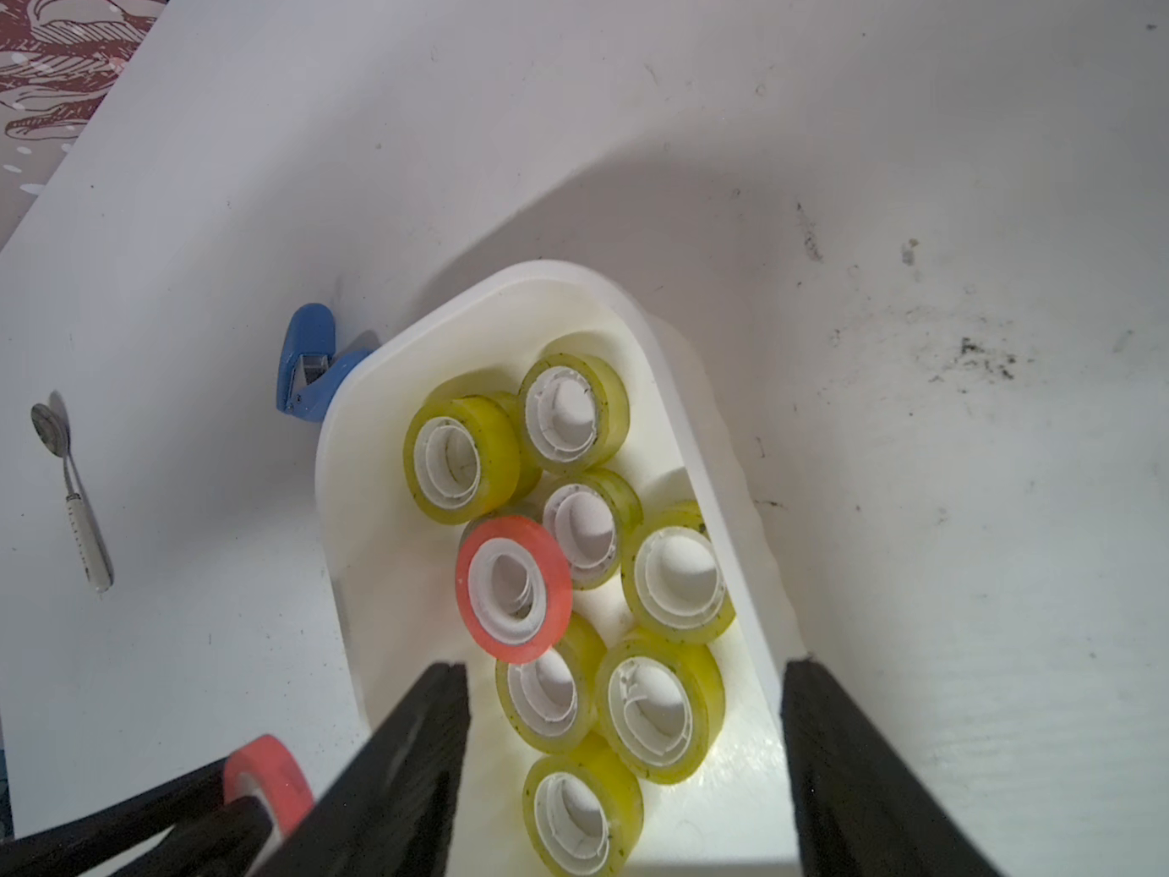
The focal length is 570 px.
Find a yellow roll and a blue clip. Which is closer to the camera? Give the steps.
Yellow roll: pixel (658, 682), depth ≈ 22.4 cm
Blue clip: pixel (315, 369), depth ≈ 31.7 cm
Compare the depths: 22.4 < 31.7
Answer: yellow roll
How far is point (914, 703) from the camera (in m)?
0.18
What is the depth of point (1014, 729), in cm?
17.3
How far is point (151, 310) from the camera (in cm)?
42.7
